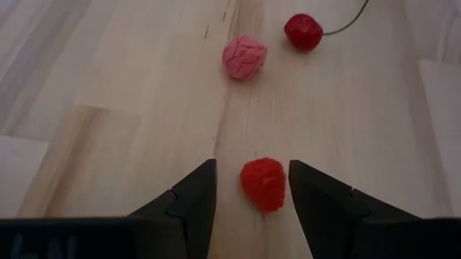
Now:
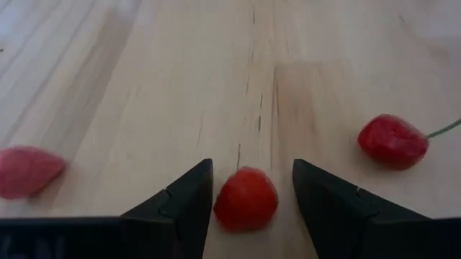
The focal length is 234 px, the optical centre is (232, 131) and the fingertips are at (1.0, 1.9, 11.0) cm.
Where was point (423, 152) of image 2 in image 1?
[320, 37]
